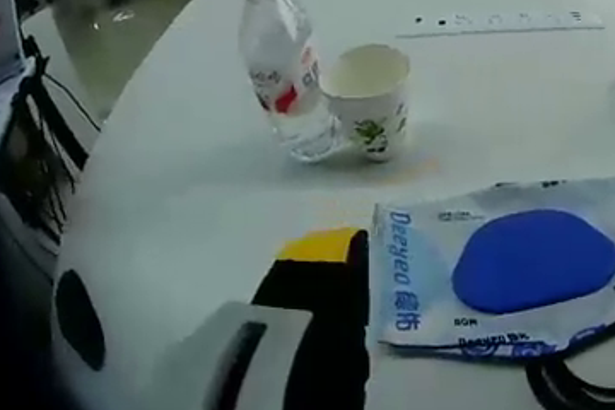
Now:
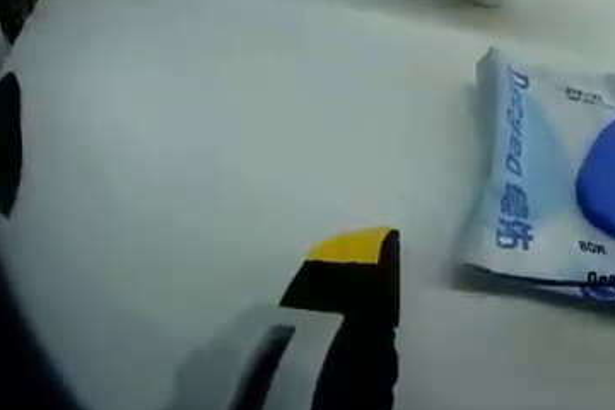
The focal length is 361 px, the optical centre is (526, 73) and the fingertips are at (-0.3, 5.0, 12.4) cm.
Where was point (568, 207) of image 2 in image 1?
[449, 297]
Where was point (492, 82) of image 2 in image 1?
[379, 229]
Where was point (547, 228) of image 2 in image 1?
[432, 313]
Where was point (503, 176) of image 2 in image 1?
[393, 288]
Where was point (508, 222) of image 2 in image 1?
[404, 314]
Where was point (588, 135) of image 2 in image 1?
[459, 244]
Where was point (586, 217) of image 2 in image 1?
[463, 302]
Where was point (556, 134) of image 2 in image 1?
[435, 248]
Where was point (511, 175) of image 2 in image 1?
[400, 285]
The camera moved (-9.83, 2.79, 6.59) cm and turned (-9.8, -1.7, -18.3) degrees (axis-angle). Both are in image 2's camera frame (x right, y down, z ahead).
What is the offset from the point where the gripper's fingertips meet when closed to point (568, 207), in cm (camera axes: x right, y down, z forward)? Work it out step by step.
Match in image 1: (449, 297)
Lens distortion: too large to triangulate
Estimated depth ≈ 14.4 cm
Right of the camera ≈ 1.8 cm
Down from the camera ≈ 5.7 cm
Offset = (right, down, depth) - fingertips = (1.8, 5.7, 14.4) - (-0.3, 5.0, 12.4) = (2.1, 0.7, 2.0) cm
Would closing now pinch that exact spot? no
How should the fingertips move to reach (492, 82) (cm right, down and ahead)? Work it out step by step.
Match in image 1: (379, 229)
Lens distortion: too large to triangulate
Estimated depth ≈ 16.5 cm
Right of the camera = (x - centre x) * depth / focal length = (492 - 526) * 16.5 / 361 = -1.6 cm
Down from the camera = (y - centre y) * depth / focal length = (82 - 73) * 16.5 / 361 = 0.4 cm
Offset = (right, down, depth) - fingertips = (-1.6, 0.4, 16.5) - (-0.3, 5.0, 12.4) = (-1.3, -4.6, 4.1) cm
Would closing now pinch that exact spot? no
